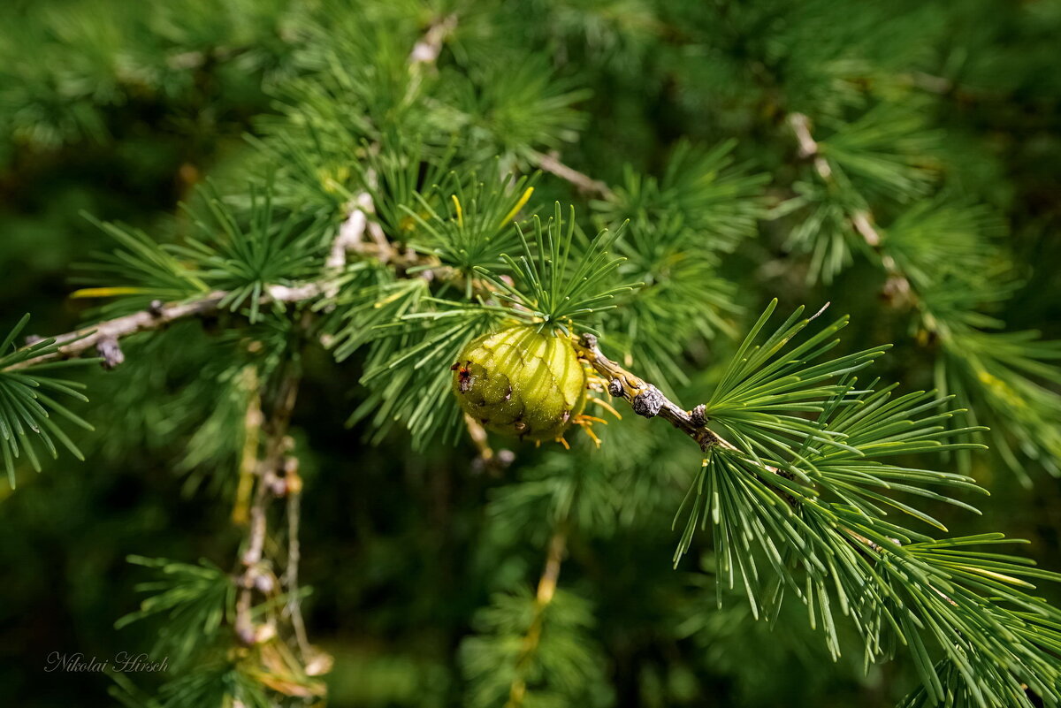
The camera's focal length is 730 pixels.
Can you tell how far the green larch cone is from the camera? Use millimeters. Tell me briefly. The green larch cone sits 117 mm from the camera.
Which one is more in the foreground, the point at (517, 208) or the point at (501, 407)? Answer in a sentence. From the camera's viewpoint, the closer of the point at (517, 208) and the point at (501, 407) is the point at (501, 407).
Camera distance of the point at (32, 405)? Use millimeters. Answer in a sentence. Relative to the camera, the point at (32, 405) sits at a depth of 127 mm.
